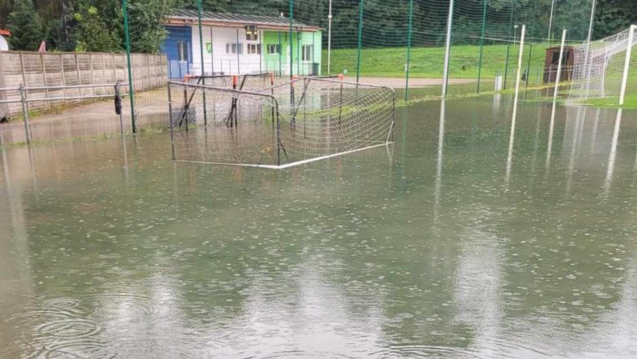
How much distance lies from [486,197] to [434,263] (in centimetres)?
201

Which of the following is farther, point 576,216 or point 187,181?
point 187,181

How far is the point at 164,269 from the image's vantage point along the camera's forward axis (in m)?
3.72

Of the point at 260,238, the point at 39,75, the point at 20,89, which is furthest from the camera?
the point at 39,75

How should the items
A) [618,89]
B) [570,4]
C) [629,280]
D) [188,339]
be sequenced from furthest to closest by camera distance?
[570,4] → [618,89] → [629,280] → [188,339]

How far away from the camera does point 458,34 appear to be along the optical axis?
811 inches

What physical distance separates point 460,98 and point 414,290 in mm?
14955

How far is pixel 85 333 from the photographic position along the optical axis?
9.48 feet

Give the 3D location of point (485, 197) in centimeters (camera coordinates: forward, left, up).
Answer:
(554, -176, -19)

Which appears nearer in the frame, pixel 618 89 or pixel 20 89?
pixel 20 89

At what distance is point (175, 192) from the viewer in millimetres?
5730

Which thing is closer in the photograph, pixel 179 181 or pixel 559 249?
pixel 559 249

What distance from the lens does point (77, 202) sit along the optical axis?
534cm

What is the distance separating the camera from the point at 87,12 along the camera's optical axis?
19609mm

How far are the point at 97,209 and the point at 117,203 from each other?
0.23 meters

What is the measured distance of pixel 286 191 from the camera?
18.9ft

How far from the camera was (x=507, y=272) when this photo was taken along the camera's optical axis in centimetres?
366

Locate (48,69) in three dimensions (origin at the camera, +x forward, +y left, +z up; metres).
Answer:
(13.40, 6.89, 2.81)

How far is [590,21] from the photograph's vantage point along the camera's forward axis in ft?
87.4

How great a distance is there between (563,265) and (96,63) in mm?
15144

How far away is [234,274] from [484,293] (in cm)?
167

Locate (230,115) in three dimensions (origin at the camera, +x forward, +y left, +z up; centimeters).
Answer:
(1079, 180, 132)

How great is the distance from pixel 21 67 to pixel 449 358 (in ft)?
41.4
